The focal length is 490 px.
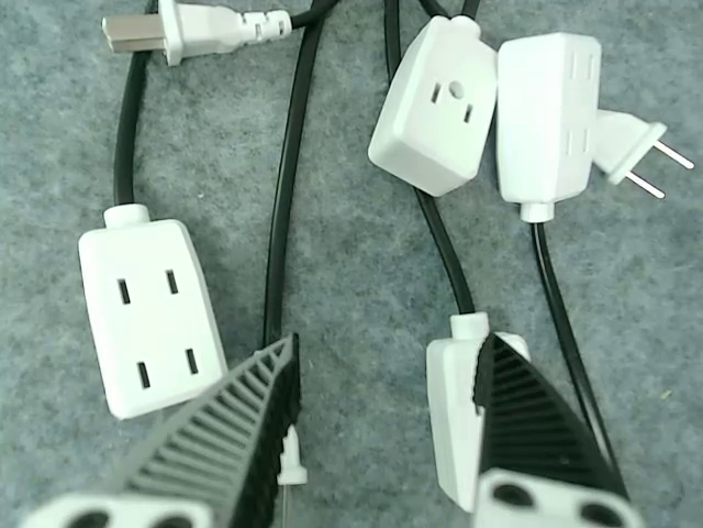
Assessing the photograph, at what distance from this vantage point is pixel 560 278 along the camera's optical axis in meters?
0.18

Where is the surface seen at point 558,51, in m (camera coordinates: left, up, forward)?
(-0.062, 0.063, 0.148)

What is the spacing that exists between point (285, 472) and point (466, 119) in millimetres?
117

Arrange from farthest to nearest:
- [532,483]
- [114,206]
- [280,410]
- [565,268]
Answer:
[565,268] > [114,206] > [280,410] > [532,483]

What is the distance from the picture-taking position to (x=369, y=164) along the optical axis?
170 mm

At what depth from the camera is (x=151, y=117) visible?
15.9cm

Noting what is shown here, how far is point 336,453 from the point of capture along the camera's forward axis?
0.16m

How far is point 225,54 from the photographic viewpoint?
6.49 inches

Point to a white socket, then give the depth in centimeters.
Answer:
(148, 314), 12.9 centimeters

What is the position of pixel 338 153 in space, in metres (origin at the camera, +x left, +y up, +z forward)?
(0.004, 0.038, 0.169)

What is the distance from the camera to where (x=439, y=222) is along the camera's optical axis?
0.553 ft

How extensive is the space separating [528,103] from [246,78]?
91 millimetres

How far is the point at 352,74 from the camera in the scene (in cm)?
17.2

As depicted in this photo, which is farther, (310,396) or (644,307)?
(644,307)

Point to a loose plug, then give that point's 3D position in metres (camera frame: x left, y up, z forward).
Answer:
[632,149], at (-0.098, 0.040, 0.173)

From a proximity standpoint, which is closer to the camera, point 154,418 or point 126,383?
point 126,383

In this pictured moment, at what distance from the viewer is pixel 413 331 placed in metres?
0.17

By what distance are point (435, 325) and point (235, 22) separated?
0.376ft
